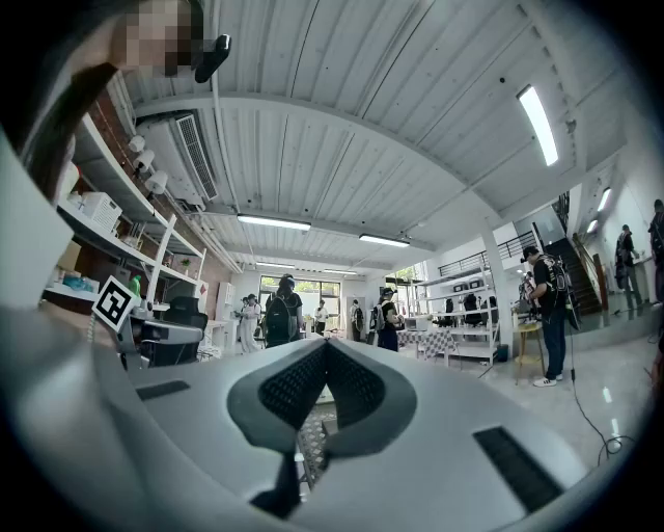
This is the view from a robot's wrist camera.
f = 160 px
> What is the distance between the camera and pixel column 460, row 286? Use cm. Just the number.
285.2
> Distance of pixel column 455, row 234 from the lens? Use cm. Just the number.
322.7
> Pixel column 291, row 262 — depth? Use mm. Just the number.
5113
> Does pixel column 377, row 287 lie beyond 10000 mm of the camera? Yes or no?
No
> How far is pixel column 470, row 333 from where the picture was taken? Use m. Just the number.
2.268
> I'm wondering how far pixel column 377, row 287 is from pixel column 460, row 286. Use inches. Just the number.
122.2
